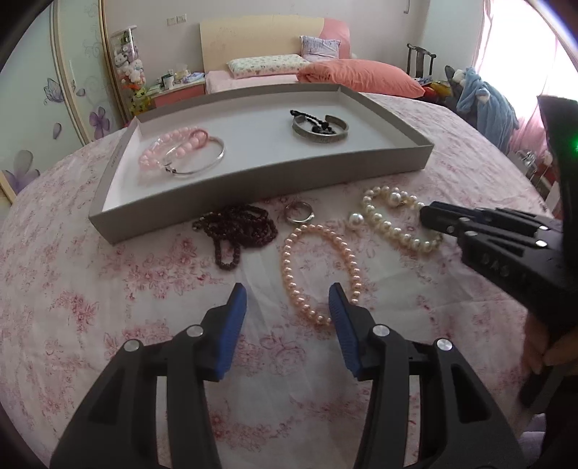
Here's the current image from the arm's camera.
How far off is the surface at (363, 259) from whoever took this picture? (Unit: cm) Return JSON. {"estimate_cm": 14.4}
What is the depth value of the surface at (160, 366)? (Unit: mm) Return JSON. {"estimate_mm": 62}
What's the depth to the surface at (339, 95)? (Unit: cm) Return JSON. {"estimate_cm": 30.8}
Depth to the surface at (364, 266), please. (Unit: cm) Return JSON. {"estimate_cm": 14.2}
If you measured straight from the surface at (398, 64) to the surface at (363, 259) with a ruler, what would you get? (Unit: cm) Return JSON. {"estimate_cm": 327.0}
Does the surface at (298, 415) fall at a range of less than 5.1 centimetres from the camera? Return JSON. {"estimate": false}
